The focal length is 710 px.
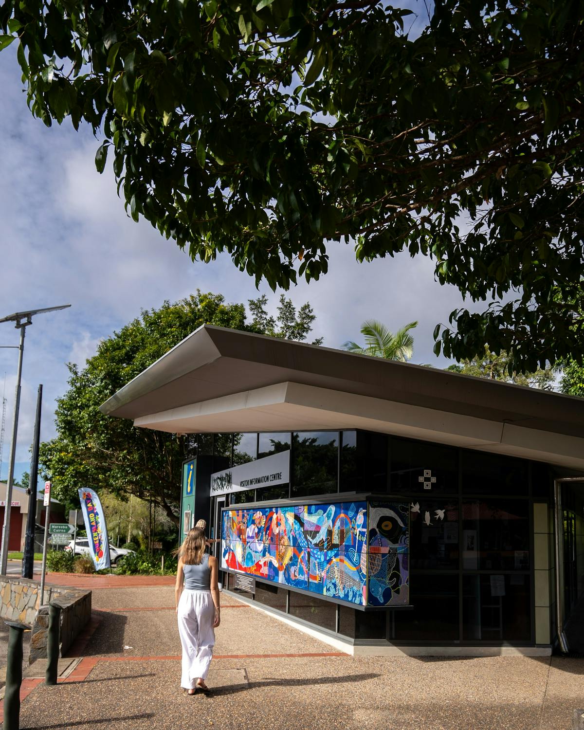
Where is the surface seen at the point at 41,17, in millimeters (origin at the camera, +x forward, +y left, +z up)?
(4328, 1522, 2111)

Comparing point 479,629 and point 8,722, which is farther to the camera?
point 479,629

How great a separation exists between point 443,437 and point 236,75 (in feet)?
18.4

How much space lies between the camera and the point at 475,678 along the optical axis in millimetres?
8672

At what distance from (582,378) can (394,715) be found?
51.4 ft

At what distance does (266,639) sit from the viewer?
35.9ft

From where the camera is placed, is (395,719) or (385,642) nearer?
(395,719)

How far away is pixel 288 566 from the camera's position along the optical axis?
12508 millimetres

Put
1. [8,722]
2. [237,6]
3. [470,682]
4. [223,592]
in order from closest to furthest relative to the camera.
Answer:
[237,6] → [8,722] → [470,682] → [223,592]

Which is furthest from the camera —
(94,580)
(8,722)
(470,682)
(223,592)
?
(94,580)

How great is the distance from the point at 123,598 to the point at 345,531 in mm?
8772

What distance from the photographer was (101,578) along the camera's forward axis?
77.9 ft

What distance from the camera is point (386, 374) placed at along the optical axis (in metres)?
8.33

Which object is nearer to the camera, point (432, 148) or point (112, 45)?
point (112, 45)

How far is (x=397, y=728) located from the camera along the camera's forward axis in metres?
6.48

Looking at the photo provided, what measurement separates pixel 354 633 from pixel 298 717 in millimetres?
3463

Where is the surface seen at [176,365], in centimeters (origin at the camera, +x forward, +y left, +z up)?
(926, 150, 0)

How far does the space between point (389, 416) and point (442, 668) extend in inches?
131

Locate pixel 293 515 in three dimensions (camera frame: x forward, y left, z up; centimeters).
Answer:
(1251, -3, -265)

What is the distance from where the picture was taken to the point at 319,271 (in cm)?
784

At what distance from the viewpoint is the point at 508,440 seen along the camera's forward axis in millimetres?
9320

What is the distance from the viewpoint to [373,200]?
22.2 ft

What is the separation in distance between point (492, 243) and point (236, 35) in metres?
4.78
